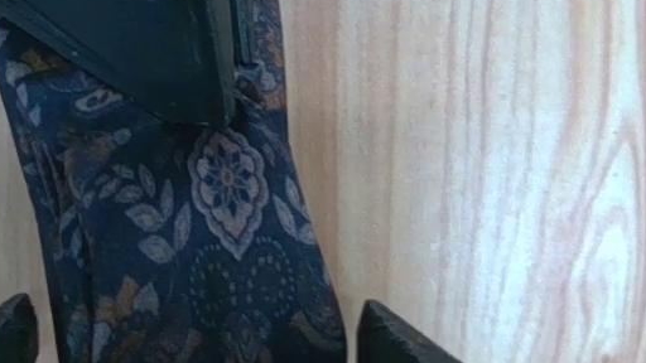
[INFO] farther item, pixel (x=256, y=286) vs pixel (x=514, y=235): pixel (x=514, y=235)
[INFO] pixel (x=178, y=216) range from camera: 133 mm
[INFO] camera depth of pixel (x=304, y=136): 152 mm
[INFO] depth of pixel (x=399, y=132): 153 mm
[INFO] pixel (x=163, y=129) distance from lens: 133 mm
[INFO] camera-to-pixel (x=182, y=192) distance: 133 mm
